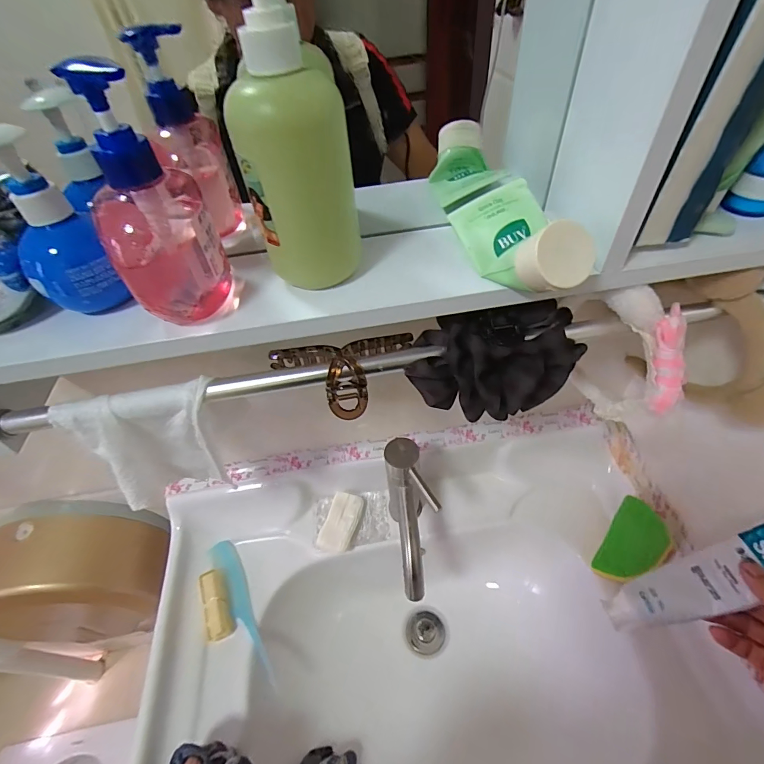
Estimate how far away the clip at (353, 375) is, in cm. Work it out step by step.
Edge pixels: (268, 360), (413, 341)
Actual span: about 12.5 cm
Span in pixels = sqrt((413 - 268)^2 + (360 - 341)^2) = 146 px
Focal length: about 400 px
Distance from the camera = focal length * actual span / span in pixels = 400 * 12.5 / 146 = 34.2 cm
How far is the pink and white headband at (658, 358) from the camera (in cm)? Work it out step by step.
Edge pixels: (621, 290), (621, 420)
Actual span: about 12.0 cm
Span in pixels = 420 - 290 = 130 px
Distance from the camera = focal length * actual span / span in pixels = 400 * 12.0 / 130 = 36.9 cm
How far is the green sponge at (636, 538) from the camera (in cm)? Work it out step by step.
Edge pixels: (644, 501), (606, 578)
Actual span: about 11.6 cm
Span in pixels = sqrt((644 - 606)^2 + (578 - 501)^2) = 86 px
Distance from the camera = focal length * actual span / span in pixels = 400 * 11.6 / 86 = 54.0 cm
